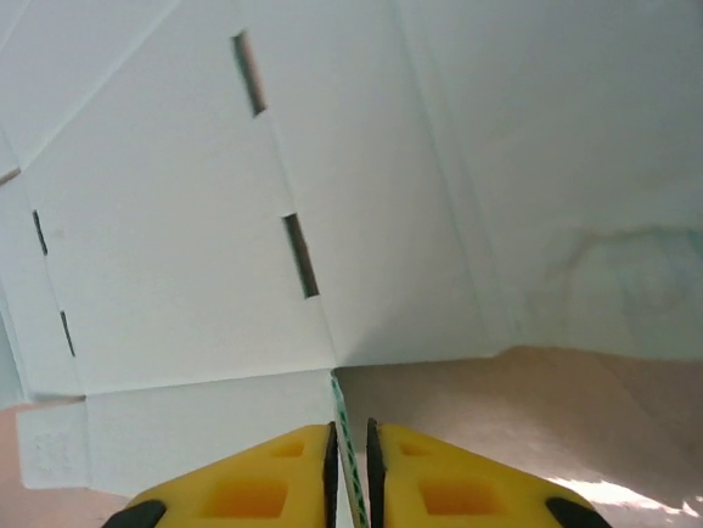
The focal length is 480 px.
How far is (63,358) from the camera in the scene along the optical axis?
0.216 metres

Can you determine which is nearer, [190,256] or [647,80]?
[647,80]

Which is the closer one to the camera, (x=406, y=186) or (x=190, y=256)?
(x=406, y=186)

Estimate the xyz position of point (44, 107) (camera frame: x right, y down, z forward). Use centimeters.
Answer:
(-11.9, -6.1, 18.3)

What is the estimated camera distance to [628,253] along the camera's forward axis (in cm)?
7.9

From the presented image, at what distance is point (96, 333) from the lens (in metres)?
0.192

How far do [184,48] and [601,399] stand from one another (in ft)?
0.430

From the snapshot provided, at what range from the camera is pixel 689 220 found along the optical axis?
0.073 meters

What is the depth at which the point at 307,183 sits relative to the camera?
115mm

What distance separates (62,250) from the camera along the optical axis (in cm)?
19.6

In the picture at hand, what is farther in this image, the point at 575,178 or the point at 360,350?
the point at 360,350

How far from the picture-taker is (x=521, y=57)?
81mm

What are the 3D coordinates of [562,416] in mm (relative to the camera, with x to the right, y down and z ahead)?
(40, 29, 91)

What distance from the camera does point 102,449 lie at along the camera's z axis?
0.206m

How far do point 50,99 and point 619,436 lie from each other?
20.9 cm

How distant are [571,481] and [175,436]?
134 mm

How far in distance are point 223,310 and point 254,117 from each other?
0.189 feet

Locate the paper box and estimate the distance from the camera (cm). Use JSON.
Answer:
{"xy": [363, 183], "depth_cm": 10.6}
